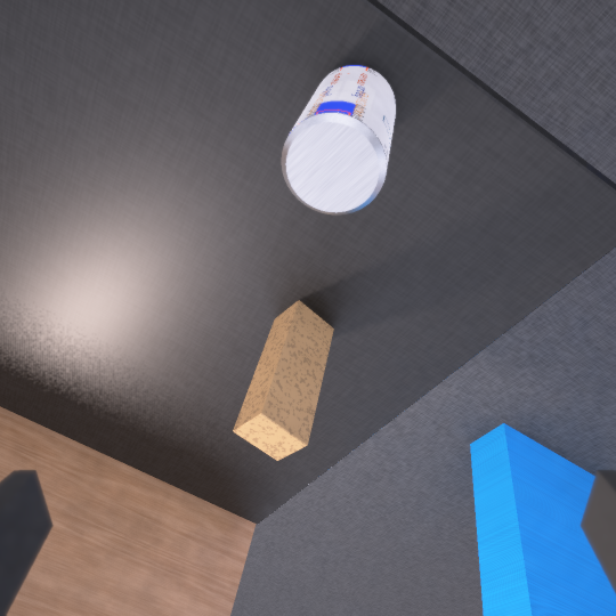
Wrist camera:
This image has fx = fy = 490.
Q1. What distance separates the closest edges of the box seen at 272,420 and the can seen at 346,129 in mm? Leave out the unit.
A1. 176

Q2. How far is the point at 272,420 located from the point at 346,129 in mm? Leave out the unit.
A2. 244

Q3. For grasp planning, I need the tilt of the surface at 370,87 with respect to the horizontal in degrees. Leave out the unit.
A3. 90

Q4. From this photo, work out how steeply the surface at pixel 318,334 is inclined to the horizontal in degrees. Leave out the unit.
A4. 90

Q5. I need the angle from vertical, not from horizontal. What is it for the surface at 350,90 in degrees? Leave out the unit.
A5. 0

